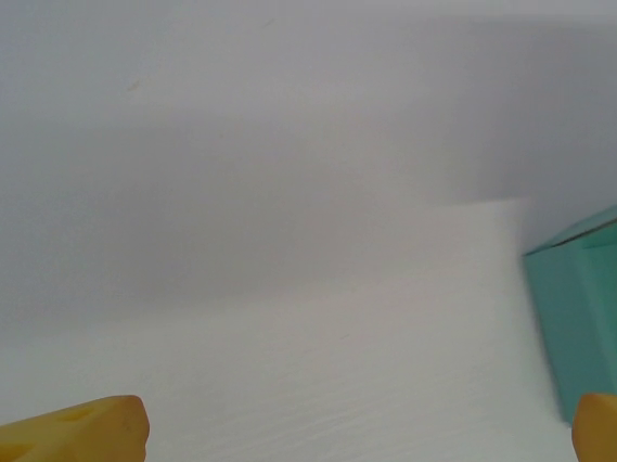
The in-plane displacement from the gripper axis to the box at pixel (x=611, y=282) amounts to 17.5 cm right and 6.6 cm down.
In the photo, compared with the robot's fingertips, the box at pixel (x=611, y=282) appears higher.
